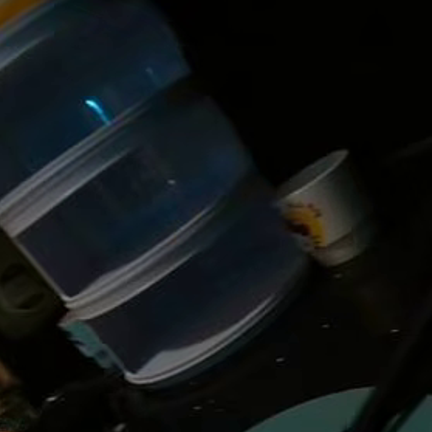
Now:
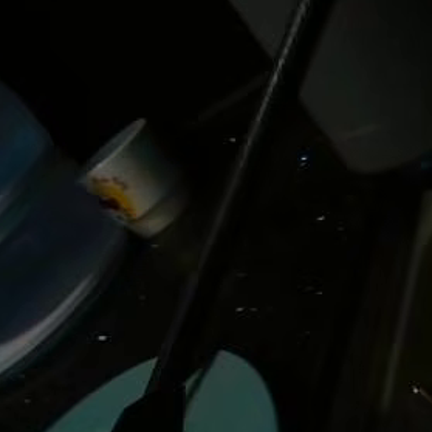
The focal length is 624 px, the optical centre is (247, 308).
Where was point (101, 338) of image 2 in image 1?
[279, 360]
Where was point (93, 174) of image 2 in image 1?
[289, 199]
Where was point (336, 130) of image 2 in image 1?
out of view
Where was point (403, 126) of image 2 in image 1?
out of view
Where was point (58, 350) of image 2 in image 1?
[231, 364]
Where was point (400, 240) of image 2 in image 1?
out of view
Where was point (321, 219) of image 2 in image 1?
out of view
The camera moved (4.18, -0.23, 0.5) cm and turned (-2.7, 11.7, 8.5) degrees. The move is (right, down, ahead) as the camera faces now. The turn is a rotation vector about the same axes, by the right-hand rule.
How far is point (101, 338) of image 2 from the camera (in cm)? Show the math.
In image 1: (279, 360)
Lens distortion: small
Without the rotation = (279, 360) rotated by (2.7, -11.7, -8.5) degrees = (157, 335)
Disparity in x = 157 - 101 = 56 px
Pixels from centre = 157 - 247 = -90 px
Depth = (focal length · move right - pixels from centre · move ahead) / disparity = (624 · 4.18 - (-90) · 0.5) / 56 = (2608.32 - (-45)) / 56 = 2653.32 / 56 = 47.4 cm
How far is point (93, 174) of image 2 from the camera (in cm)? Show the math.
In image 1: (289, 199)
Lens distortion: small
Without the rotation = (289, 199) rotated by (2.7, -11.7, -8.5) degrees = (142, 172)
Disparity in x = 142 - 93 = 49 px
Pixels from centre = 142 - 247 = -105 px
Depth = (focal length · move right - pixels from centre · move ahead) / disparity = (624 · 4.18 - (-105) · 0.5) / 49 = (2608.32 - (-52.5)) / 49 = 2660.82 / 49 = 54.3 cm
